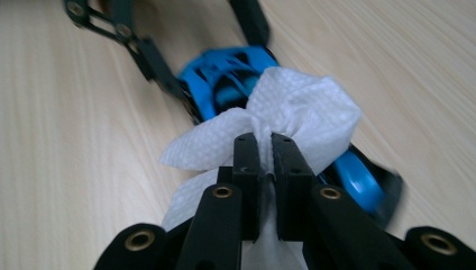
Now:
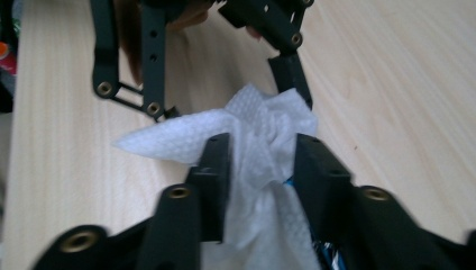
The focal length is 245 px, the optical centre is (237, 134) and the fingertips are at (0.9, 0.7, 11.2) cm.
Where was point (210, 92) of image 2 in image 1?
[183, 48]
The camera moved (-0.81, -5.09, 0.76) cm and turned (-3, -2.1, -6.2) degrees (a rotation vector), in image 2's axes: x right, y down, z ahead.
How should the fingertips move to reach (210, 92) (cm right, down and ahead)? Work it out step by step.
In image 1: (183, 48)
Lens distortion: small
Without the rotation = (183, 48) rotated by (3, 2.1, 6.2) degrees = (202, 29)
Disparity in y = 29 - 92 = -63 px
Pixels from centre = 29 - 134 = -105 px
Depth = (focal length × move down - pixels from centre × move ahead) / disparity = (245 × (-5.09) - (-105) × 0.76) / (-63) = (-1247.05 - (-79.8)) / (-63) = -1167.25 / (-63) = 18.5 cm
Right of the camera = (x - centre x) × depth / focal length = (210 - 237) × 18.5 / 245 = -2.0 cm
Down from the camera = (y - centre y) × depth / focal length = (92 - 134) × 18.5 / 245 = -3.2 cm
Offset = (right, down, depth) - fingertips = (-2.0, -3.2, 18.5) - (0.9, 0.7, 11.2) = (-2.9, -3.9, 7.3) cm
Between the fingers? no
